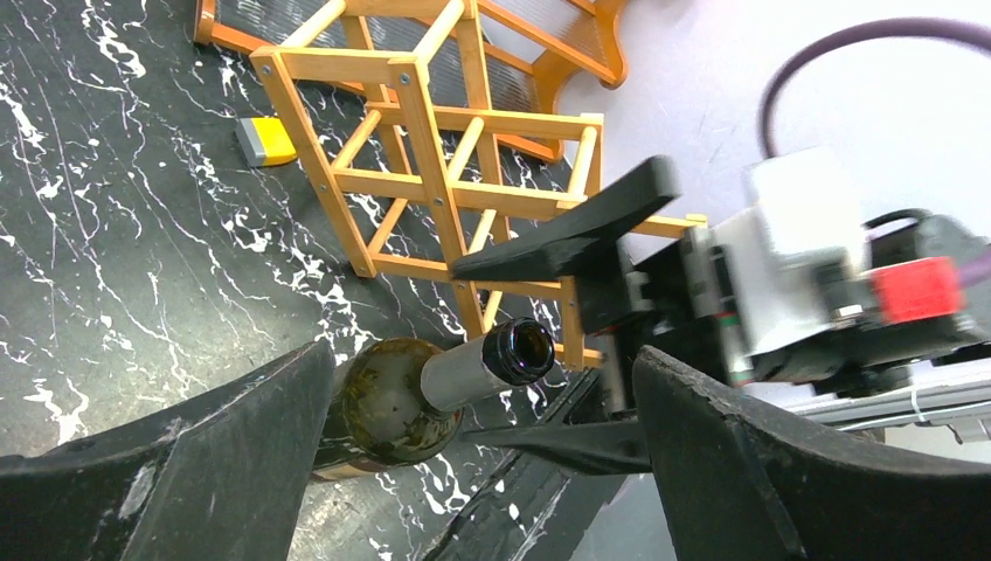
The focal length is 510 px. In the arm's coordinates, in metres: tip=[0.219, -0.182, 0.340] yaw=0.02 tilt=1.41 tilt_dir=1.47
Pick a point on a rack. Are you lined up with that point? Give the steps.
Rack: pixel (491, 117)
Going straight down, the gripper lands at: (216, 470)
Error right in the picture ≈ 0.126 m
Error up in the picture ≈ 0.301 m
Picture right, in the arm's axes = (cos(yaw), sin(yaw)) = (cos(0.02), sin(0.02)) = (1.000, 0.020)
Picture up, in the arm's axes = (-sin(yaw), cos(yaw)) = (-0.020, 1.000)
Move = error right * picture right + error up * picture up = 0.126 * (1.000, 0.020) + 0.301 * (-0.020, 1.000) = (0.120, 0.304) m
New position = tip + move = (0.219, -0.182) + (0.120, 0.304) = (0.339, 0.122) m
Length of the move = sqrt(0.120^2 + 0.304^2) = 0.327 m
Lined up (within 0.02 m)? 0.327 >= 0.02, so no
